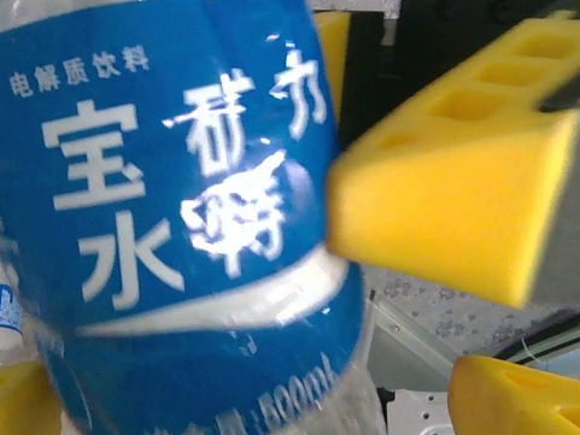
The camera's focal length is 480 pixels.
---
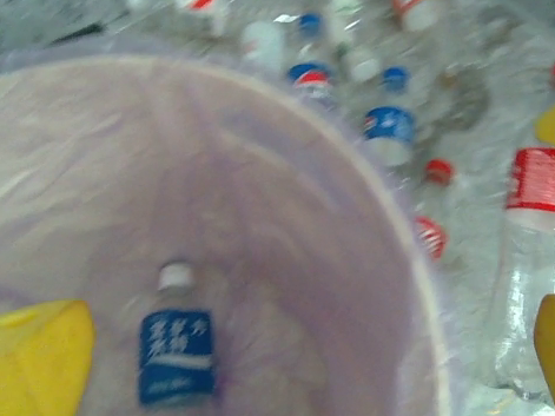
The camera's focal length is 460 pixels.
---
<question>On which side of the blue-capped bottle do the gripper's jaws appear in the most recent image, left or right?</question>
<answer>Left.</answer>
